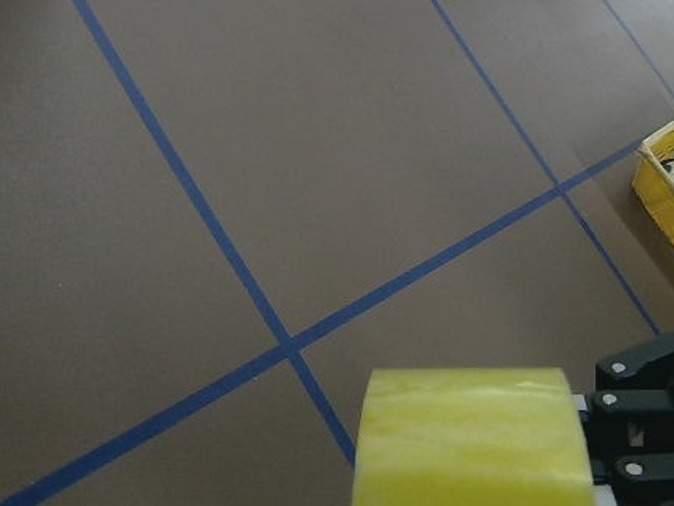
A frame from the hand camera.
> Point to any tape, then give the depth in millimeters.
(475, 475), 156 mm
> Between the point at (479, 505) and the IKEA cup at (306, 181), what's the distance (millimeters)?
Not visible
> How far is the point at (644, 95) away from the point at (387, 470) (millimeters)?
948
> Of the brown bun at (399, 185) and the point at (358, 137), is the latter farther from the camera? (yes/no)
Can't see any brown bun
